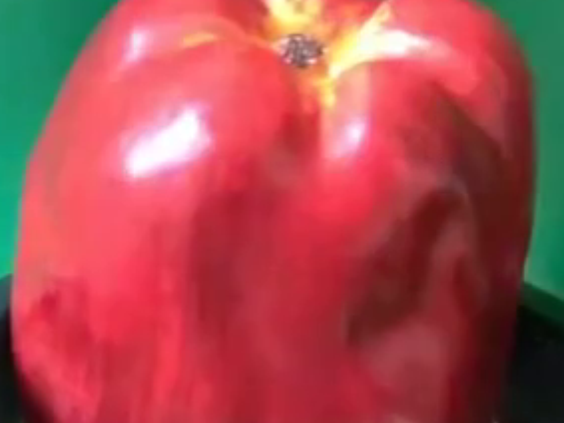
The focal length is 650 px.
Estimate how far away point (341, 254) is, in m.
0.066
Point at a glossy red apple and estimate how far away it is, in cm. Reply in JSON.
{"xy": [278, 192], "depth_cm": 6.5}
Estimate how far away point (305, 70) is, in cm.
7.1
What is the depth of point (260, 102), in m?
0.064
